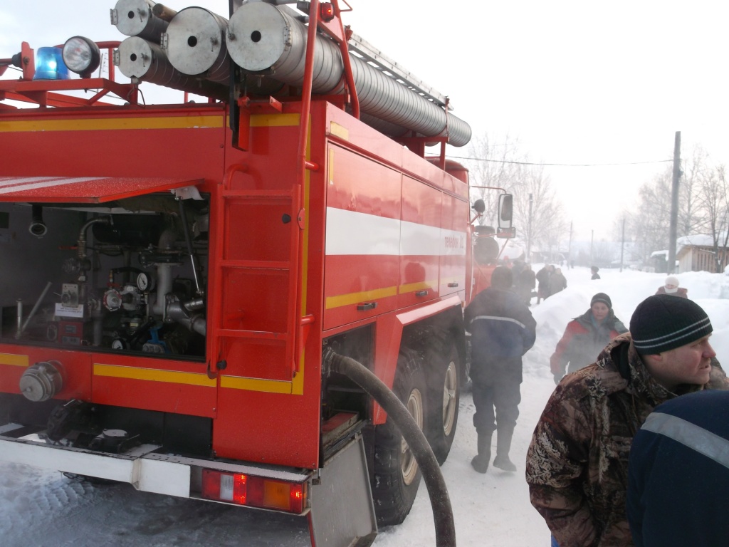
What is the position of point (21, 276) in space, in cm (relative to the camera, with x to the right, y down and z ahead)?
(-220, 2, 366)

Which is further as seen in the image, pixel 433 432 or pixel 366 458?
pixel 433 432

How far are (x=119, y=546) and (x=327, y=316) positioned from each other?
7.00 ft

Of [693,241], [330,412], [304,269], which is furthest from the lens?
[693,241]

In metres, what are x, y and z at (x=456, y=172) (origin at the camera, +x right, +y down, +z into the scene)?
(1.09, -1.19, 6.71)

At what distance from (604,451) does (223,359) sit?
5.69ft

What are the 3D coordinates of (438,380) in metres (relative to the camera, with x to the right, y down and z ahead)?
(0.64, 0.94, 4.97)

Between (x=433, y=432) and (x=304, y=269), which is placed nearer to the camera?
(x=304, y=269)

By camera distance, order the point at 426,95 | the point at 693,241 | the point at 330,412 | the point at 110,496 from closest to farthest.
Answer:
1. the point at 330,412
2. the point at 110,496
3. the point at 426,95
4. the point at 693,241

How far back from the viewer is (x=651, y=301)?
1945mm

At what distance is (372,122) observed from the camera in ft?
15.9

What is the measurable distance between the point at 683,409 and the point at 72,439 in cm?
296

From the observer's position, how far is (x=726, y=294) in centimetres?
1722

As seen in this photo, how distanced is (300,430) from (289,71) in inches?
68.6

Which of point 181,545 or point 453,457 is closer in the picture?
point 181,545

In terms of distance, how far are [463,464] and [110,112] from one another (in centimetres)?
424

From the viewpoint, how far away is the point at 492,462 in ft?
18.1

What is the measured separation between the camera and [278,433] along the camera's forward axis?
111 inches

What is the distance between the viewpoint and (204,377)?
2891 millimetres

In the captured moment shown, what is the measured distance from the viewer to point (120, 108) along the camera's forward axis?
306cm

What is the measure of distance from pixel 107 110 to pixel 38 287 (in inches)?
55.0

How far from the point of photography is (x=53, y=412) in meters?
3.10

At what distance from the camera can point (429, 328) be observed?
505 cm
